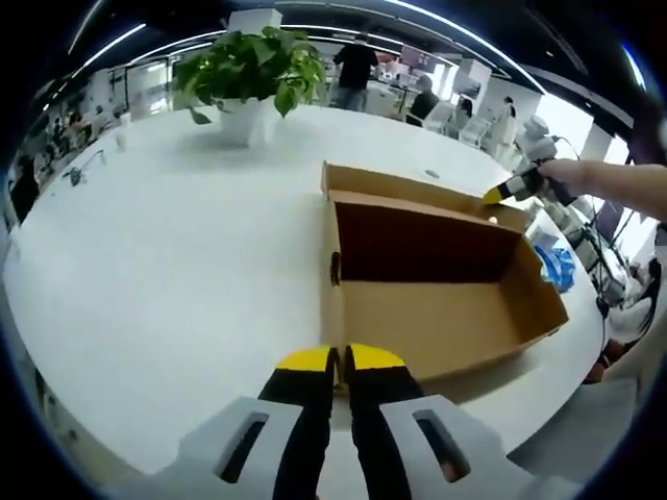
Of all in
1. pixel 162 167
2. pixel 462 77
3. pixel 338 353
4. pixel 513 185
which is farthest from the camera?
pixel 462 77

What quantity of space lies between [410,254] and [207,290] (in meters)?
0.23

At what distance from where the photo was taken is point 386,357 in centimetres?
9.0

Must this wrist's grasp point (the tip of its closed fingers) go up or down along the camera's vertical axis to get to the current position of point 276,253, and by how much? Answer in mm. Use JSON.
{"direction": "up", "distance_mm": 44}

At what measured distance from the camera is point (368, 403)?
61 mm

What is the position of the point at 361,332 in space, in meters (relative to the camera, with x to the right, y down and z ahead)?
(0.019, 0.081, 0.200)

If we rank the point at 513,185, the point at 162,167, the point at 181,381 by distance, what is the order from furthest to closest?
1. the point at 162,167
2. the point at 513,185
3. the point at 181,381

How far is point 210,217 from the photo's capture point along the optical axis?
0.911 ft

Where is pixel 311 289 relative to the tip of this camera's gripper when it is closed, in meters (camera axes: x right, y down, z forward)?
(-0.030, -0.006, 0.109)

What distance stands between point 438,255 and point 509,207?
0.18 meters

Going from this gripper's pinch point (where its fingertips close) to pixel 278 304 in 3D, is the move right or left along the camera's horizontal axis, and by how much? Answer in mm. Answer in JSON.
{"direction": "left", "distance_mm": 61}

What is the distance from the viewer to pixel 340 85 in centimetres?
213.7

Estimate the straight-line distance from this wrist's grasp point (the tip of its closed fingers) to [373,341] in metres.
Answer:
0.09

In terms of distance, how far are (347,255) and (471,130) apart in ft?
11.30

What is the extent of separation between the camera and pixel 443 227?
0.22 metres

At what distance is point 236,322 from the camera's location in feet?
0.62

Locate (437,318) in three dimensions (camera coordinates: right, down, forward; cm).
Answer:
(11.0, 8.0, 22.6)

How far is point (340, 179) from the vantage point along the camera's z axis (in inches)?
13.06

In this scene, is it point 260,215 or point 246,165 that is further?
point 246,165

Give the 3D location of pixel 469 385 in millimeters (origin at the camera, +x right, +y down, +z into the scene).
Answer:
(141, 152, 177)

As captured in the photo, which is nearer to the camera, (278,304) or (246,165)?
(278,304)

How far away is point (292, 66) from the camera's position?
34.7cm

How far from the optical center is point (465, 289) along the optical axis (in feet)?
0.87

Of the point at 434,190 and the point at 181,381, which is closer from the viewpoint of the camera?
the point at 181,381

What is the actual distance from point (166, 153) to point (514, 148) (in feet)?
15.38

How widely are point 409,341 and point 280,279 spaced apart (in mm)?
151

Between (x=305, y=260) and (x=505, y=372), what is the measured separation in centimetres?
29.9
